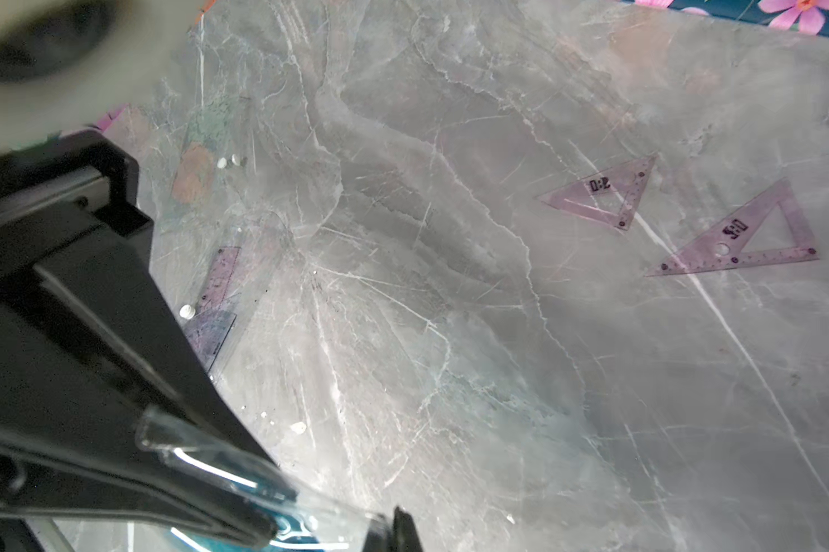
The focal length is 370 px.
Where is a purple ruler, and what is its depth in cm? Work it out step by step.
Pixel: (623, 180)
Edges: (596, 174), (618, 228)
Apparent size = √((618 - 596)² + (228 - 174)²) = 58 px
Physical size ≈ 5.2 cm
Depth = focal length · physical size / apparent size = 370 · 5.2 / 58 = 33.2 cm
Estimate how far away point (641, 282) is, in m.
0.297
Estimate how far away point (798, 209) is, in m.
0.288
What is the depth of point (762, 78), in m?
0.330
